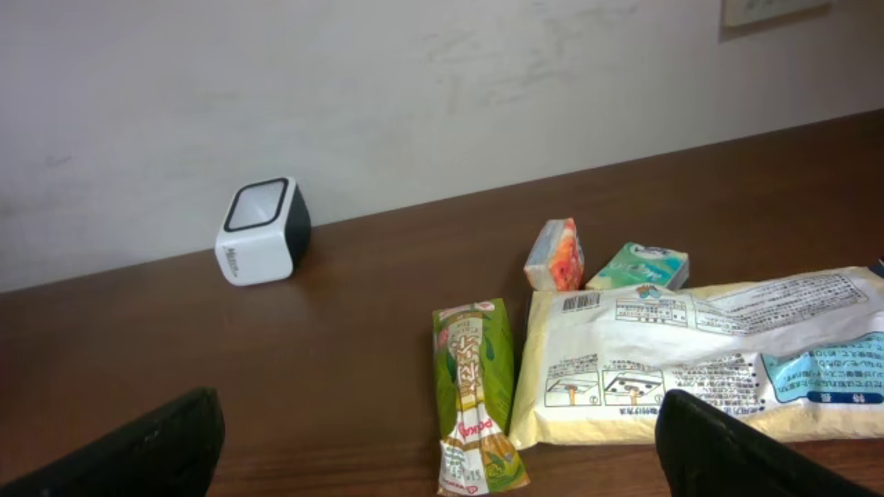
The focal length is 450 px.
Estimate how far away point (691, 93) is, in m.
0.56
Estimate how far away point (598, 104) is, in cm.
57.2
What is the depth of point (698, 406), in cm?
8.2
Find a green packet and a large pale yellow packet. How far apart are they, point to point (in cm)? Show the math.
Green packet: pixel (484, 468), depth ~ 22.9 cm
Large pale yellow packet: pixel (768, 345), depth ~ 23.9 cm
Gap across the image ~ 16.6 cm
Depth gap = 23.9 - 22.9 = 1.0 cm
Straight-line distance = sqrt(gap across the image**2 + depth gap**2) = sqrt(16.6**2 + 1.0**2) = 16.6 cm
